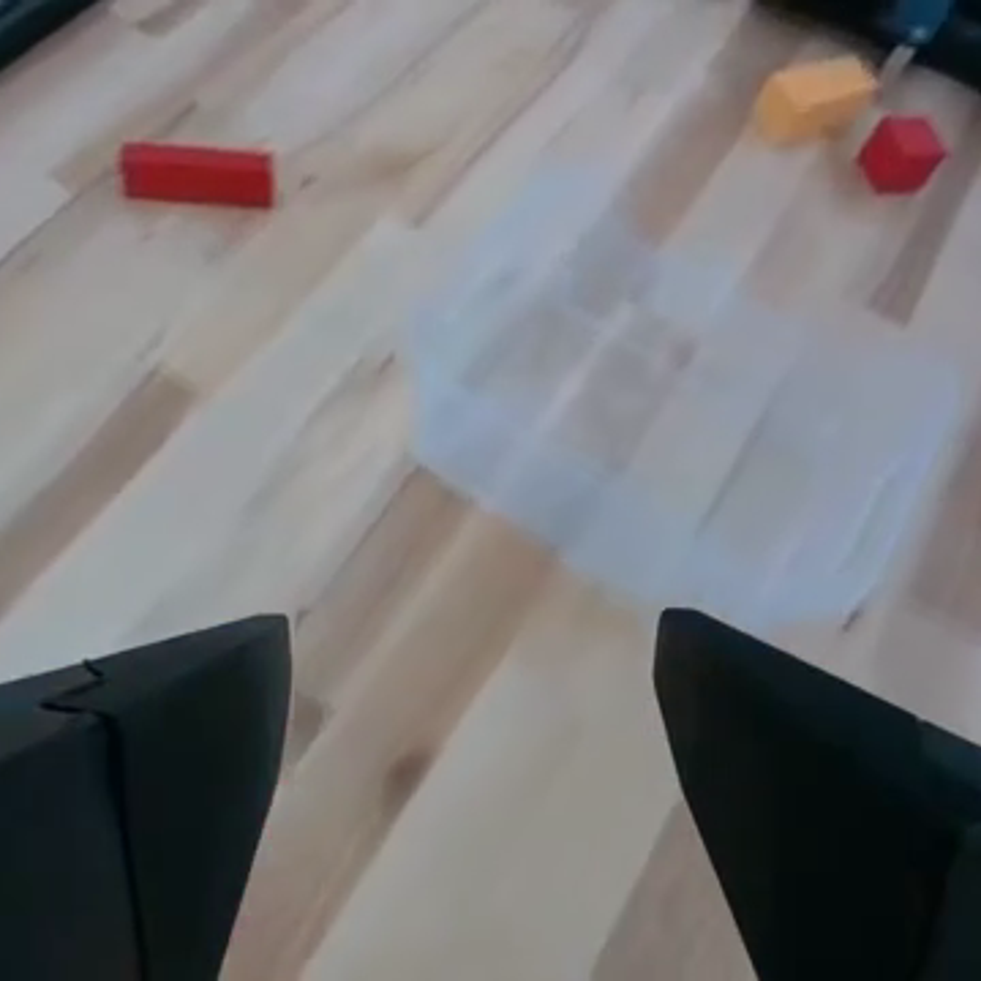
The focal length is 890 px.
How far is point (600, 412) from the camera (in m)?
0.425
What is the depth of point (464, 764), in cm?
34.4
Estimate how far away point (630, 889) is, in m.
0.330
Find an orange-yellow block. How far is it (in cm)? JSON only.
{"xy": [813, 96], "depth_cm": 50.3}
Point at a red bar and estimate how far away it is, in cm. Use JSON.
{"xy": [197, 175], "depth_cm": 44.5}
